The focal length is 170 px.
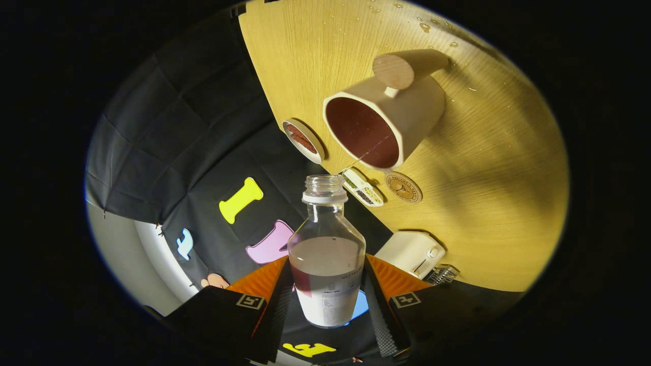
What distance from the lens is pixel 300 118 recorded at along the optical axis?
0.46 m

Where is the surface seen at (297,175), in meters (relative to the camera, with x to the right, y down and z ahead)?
(-0.167, -0.080, 0.823)

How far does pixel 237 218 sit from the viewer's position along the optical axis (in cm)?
78.5

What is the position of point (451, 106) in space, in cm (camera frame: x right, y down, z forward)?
(12.1, -9.5, 11.3)

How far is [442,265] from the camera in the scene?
441 mm

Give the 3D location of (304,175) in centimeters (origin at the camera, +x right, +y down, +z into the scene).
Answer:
(-12.8, -8.0, 82.0)

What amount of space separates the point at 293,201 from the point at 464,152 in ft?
2.40

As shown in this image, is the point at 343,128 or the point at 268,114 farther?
the point at 268,114

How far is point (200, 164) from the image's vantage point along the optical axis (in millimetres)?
816

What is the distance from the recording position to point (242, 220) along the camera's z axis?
78.0 centimetres

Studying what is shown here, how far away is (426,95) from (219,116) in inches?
39.14

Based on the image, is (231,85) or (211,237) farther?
(211,237)

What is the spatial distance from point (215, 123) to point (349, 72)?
2.908ft

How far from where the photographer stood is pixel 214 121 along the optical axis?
0.69 meters

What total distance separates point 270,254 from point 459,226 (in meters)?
0.78

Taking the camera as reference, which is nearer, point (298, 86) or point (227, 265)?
point (298, 86)

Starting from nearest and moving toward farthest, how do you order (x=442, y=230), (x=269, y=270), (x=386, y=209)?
1. (x=269, y=270)
2. (x=442, y=230)
3. (x=386, y=209)

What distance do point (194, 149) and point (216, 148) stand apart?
5.97 inches

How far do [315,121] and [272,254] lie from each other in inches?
27.18

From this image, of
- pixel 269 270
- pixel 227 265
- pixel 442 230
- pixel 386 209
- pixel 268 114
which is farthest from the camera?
pixel 268 114

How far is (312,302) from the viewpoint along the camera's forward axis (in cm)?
10.7

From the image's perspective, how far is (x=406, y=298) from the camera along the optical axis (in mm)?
65

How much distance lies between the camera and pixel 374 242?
0.70 metres
